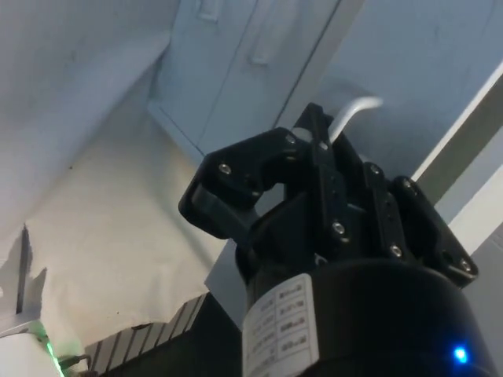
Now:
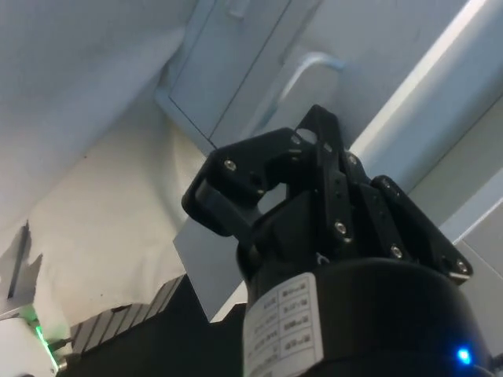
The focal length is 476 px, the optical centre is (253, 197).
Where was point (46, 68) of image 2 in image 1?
[23, 78]
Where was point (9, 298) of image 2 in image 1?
[18, 314]
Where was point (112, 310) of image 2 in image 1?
[132, 329]
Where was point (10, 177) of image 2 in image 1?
[0, 189]
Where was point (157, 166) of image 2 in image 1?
[160, 179]
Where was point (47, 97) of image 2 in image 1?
[28, 107]
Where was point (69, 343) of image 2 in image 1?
[83, 360]
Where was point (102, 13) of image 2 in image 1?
[75, 21]
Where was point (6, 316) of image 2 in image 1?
[14, 331]
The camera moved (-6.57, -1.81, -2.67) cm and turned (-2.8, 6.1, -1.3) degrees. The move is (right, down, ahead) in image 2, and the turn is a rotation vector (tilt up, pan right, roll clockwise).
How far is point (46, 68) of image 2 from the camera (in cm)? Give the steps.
Same point in image 1: (23, 78)
Lens distortion: small
With the camera's turn undone = (23, 78) rotated by (2.8, -6.1, 1.3) degrees = (-44, 39)
Shift in x = -44 − 46 = -90 px
Pixels from centre = -44 − 253 = -297 px
Depth = (focal length × move right − pixels from centre × move ahead) / shift = (476 × (-6.57) − (-297) × (-2.67)) / (-90) = (-3127.32 − 792.99) / (-90) = -3920.31 / (-90) = 43.6 cm
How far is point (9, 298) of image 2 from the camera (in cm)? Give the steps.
Same point in image 1: (18, 314)
Lens distortion: small
With the camera's turn undone = (18, 314) rotated by (2.8, -6.1, 1.3) degrees = (-48, 290)
Shift in x = -48 − 9 = -57 px
Pixels from centre = -48 − 253 = -301 px
Depth = (focal length × move right − pixels from centre × move ahead) / shift = (476 × (-6.57) − (-301) × (-2.67)) / (-57) = (-3127.32 − 803.67) / (-57) = -3930.99 / (-57) = 69.0 cm
